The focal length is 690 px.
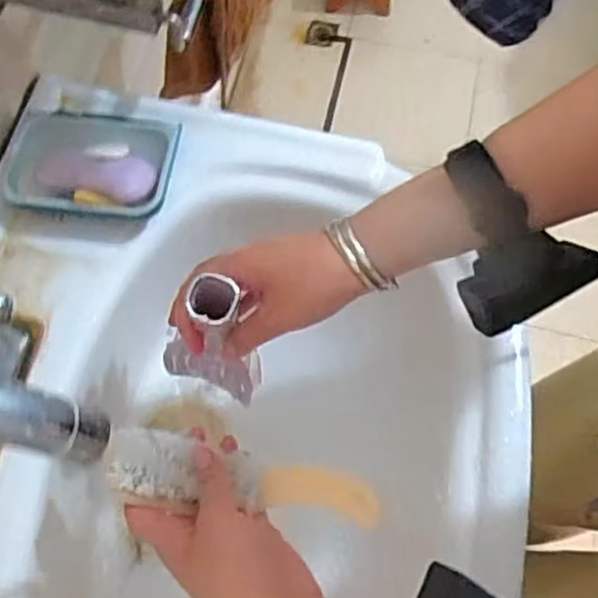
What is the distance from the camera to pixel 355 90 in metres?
1.947

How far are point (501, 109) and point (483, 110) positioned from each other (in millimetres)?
47

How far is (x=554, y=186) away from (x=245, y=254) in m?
0.178

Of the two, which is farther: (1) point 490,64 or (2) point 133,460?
(1) point 490,64

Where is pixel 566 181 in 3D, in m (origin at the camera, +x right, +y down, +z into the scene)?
(0.143, -0.064, 0.390)

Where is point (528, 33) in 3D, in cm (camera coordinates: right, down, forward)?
(60.5, -70.7, 188.6)

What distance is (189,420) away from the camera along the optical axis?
2.148ft

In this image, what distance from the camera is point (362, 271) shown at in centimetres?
40.4

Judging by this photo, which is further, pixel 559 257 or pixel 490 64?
pixel 490 64

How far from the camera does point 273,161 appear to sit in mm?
587

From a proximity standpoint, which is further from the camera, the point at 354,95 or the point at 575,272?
the point at 354,95

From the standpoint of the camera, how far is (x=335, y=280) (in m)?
0.406

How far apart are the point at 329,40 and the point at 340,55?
54mm

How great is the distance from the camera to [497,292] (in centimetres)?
41.0

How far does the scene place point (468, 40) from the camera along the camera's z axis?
6.234 feet

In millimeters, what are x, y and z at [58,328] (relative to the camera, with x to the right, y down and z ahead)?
(-186, 23, 523)

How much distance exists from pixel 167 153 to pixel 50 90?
0.530 ft

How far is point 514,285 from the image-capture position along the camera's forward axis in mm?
405

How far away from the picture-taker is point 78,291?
0.537 m

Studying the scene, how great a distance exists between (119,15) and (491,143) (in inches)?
10.78

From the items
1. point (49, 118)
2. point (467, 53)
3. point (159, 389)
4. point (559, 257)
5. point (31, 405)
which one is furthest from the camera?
point (467, 53)

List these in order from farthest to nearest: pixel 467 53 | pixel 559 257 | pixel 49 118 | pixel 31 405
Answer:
1. pixel 467 53
2. pixel 49 118
3. pixel 559 257
4. pixel 31 405

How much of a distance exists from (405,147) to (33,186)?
161.9 centimetres
